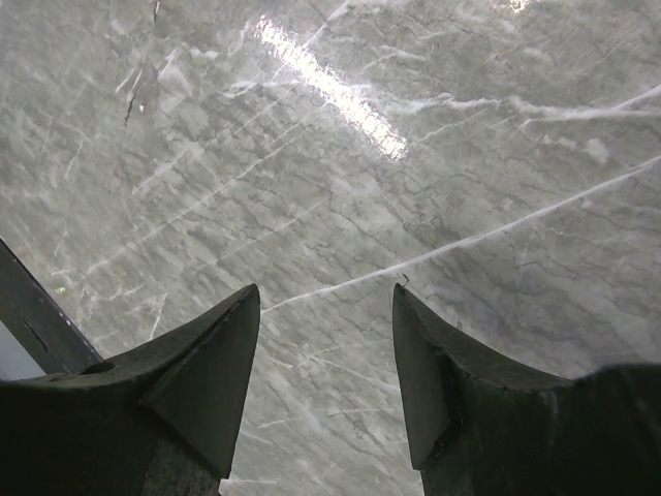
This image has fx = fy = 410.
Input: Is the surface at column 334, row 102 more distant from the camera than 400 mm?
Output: No.
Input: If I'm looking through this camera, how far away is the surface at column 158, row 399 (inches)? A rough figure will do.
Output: Roughly 3 in.
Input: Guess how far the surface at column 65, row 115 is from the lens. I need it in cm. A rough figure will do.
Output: Roughly 28 cm.
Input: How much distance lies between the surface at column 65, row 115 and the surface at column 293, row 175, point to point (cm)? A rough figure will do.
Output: Roughly 19 cm.
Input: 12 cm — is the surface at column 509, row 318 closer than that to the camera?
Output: No.
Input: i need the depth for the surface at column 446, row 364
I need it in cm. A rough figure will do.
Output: Roughly 8 cm.
